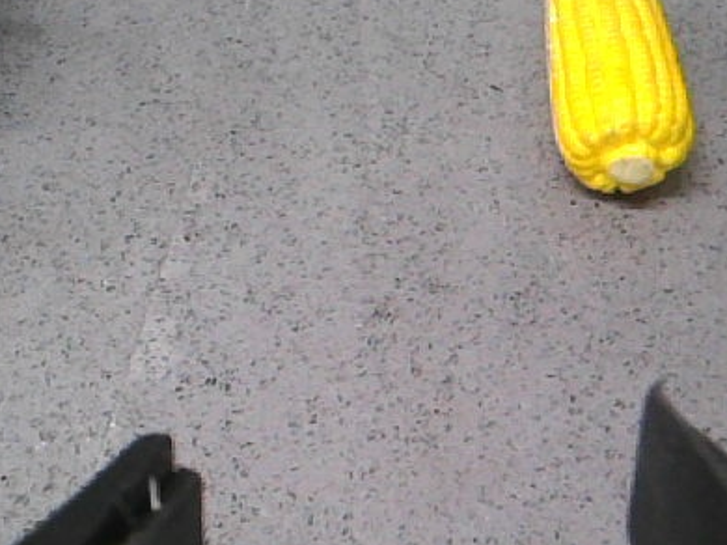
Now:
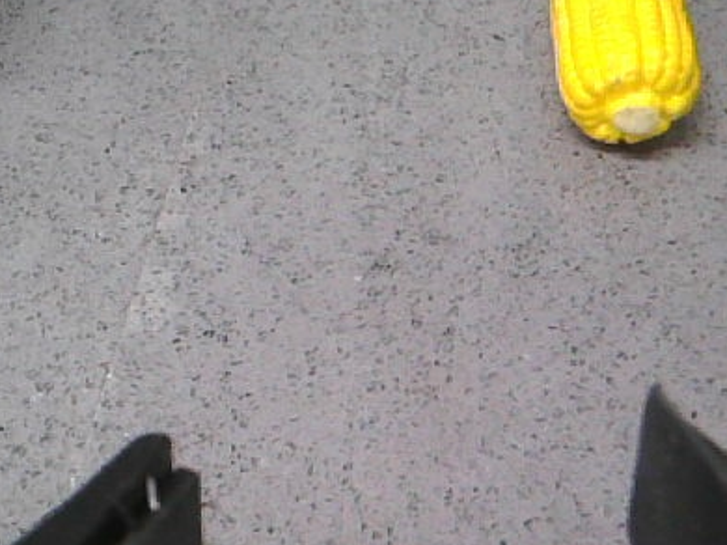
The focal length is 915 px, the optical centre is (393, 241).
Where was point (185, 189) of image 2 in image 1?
[189, 238]
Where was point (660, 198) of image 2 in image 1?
[657, 247]
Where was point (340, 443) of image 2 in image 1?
[340, 492]
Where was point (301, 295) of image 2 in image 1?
[302, 343]
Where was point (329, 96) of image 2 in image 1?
[330, 145]
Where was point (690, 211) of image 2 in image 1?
[686, 260]
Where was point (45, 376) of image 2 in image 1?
[49, 424]
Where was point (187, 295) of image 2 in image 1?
[189, 344]
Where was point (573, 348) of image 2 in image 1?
[571, 396]
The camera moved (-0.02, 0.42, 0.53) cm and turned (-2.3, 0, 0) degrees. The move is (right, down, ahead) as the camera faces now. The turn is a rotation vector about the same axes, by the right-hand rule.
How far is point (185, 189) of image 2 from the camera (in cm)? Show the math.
Same point in image 1: (189, 238)
Lens distortion: small
With the camera's turn undone = (189, 238) rotated by (2.3, 0, 0) degrees = (189, 201)
Shift in y = 201 - 189 = 12 px
Pixels from centre = 201 - 241 = -40 px
Depth = (focal length × move down - pixels from centre × move ahead) / shift = (915 × 0.42 - (-40) × 0.53) / 12 = (384.3 - (-21.2)) / 12 = 405.5 / 12 = 33.8 cm
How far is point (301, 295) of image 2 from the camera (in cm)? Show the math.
Same point in image 1: (302, 343)
Lens distortion: small
With the camera's turn undone = (302, 343) rotated by (2.3, 0, 0) degrees = (302, 306)
Shift in y = 306 - 295 = 11 px
Pixels from centre = 306 - 241 = 65 px
Depth = (focal length × move down - pixels from centre × move ahead) / shift = (915 × 0.42 - 65 × 0.53) / 11 = (384.3 - 34.45) / 11 = 349.85 / 11 = 31.8 cm
